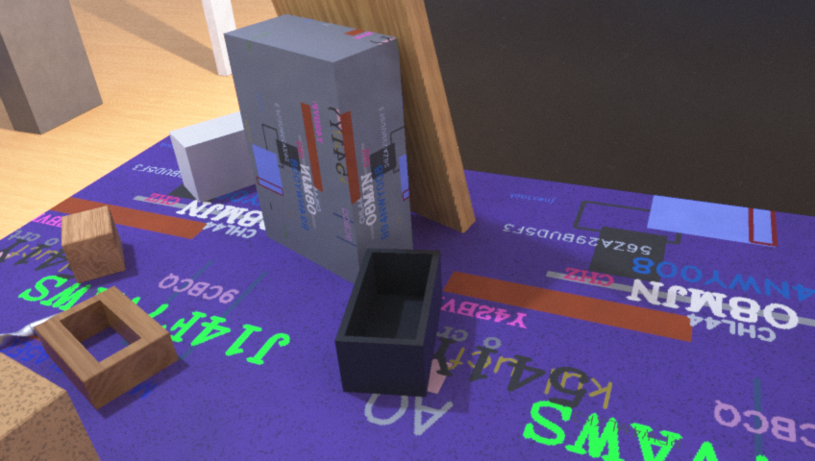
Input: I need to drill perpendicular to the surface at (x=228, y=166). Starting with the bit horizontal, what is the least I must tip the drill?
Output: ~0 deg
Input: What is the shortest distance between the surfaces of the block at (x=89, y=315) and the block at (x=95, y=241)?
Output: ~4.6 cm
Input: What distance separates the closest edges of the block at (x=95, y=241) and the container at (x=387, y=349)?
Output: ~17.4 cm
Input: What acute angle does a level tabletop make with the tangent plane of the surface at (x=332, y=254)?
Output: ~90 deg
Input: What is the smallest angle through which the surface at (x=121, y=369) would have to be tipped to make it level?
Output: ~90 deg
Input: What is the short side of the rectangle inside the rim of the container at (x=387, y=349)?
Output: ~3.6 cm
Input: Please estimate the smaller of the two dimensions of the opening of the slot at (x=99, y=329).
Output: ~2.4 cm
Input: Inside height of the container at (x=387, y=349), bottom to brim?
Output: ~3.1 cm
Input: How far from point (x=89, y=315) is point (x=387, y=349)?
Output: ~18.8 cm
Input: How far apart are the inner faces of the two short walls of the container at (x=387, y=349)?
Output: ~7.2 cm
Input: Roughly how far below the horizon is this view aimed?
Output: ~33 deg
